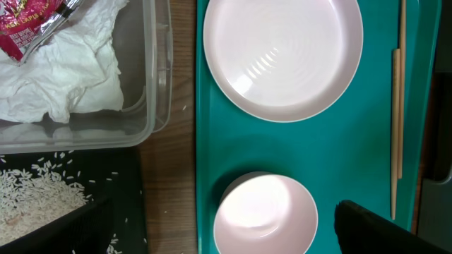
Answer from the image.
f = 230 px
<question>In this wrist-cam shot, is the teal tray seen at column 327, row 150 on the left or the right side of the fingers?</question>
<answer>right</answer>
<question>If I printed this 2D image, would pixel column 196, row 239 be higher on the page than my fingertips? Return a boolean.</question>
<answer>false</answer>
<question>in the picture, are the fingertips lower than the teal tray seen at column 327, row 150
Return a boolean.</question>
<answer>true</answer>
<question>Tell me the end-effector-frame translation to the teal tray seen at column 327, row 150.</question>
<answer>right by 5.3in, then down by 3.5in, then forward by 7.5in</answer>
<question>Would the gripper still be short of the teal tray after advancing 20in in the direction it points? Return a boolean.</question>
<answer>false</answer>
